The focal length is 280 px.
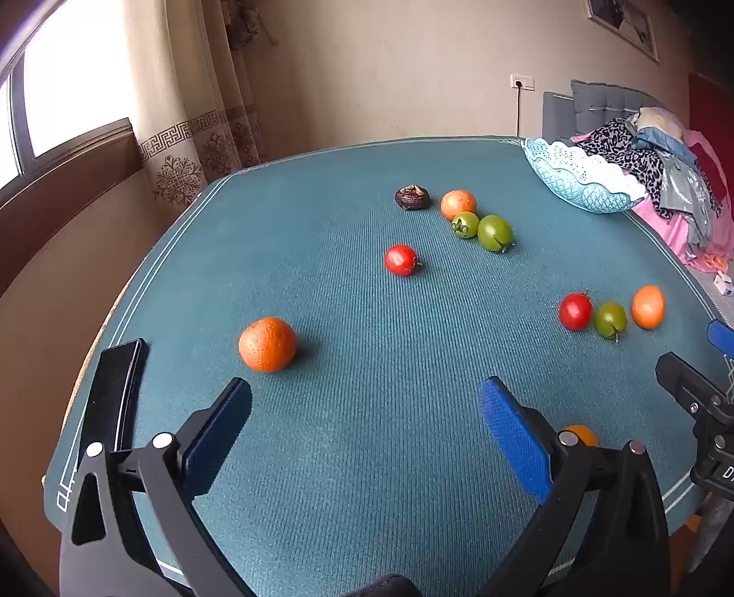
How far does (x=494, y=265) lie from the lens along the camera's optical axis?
235 mm

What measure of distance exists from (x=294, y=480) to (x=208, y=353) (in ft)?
0.41

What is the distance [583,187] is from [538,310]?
0.20 meters

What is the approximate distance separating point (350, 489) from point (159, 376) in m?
0.18

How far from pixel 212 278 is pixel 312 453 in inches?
8.46

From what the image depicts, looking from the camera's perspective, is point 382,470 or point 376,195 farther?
point 376,195

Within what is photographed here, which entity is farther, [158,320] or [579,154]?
[579,154]

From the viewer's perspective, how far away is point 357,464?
13.8 centimetres

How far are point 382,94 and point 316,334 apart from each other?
1.48 metres

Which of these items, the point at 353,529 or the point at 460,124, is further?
the point at 460,124

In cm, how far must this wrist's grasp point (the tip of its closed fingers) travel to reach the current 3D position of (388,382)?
4.8

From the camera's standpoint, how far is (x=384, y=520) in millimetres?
112

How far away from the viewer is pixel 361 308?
0.22 meters

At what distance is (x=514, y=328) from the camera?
0.611 ft

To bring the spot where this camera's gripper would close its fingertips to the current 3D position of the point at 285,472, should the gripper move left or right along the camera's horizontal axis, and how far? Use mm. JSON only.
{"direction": "left", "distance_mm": 45}

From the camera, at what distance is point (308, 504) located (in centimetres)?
12.2

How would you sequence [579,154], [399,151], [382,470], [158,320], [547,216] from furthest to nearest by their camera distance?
[399,151] → [579,154] → [547,216] → [158,320] → [382,470]

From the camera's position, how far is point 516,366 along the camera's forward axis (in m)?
0.17

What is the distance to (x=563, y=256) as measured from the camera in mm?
232

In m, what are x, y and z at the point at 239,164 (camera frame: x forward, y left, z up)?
(0.938, 0.488, 0.535)

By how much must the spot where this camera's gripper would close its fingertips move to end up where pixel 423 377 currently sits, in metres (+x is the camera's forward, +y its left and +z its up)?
(0.041, -0.038, -0.014)

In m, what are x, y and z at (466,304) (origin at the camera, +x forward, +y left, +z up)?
(0.209, -0.080, -0.002)

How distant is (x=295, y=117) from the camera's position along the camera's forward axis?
48.32 inches

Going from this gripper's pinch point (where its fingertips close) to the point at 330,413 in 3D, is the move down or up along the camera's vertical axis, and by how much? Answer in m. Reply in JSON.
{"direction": "down", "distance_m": 0.033}

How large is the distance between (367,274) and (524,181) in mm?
317

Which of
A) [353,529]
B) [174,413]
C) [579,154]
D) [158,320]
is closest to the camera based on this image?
[353,529]

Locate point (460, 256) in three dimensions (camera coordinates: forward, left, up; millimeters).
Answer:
(248, -89, 42)
